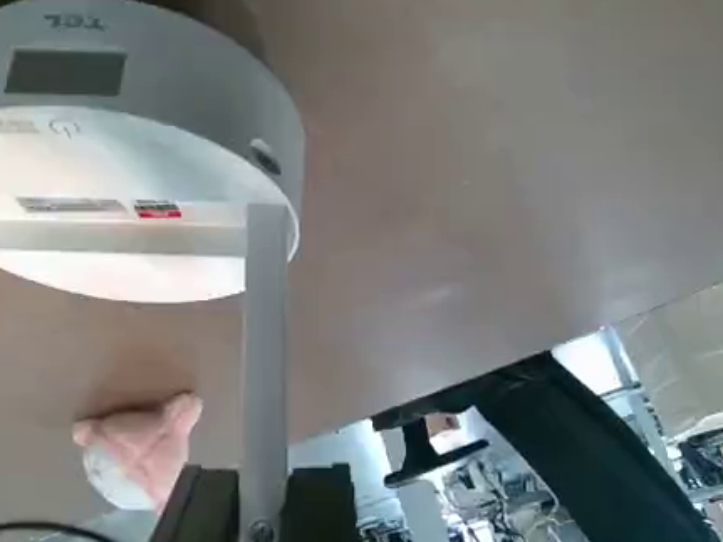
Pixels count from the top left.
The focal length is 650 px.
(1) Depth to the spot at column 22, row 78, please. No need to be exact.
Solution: Approx. 146 millimeters.
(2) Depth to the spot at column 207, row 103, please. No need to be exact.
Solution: Approx. 155 millimeters.
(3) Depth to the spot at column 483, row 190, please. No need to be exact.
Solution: Approx. 355 millimeters.
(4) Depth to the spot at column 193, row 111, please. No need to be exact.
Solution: Approx. 152 millimeters.
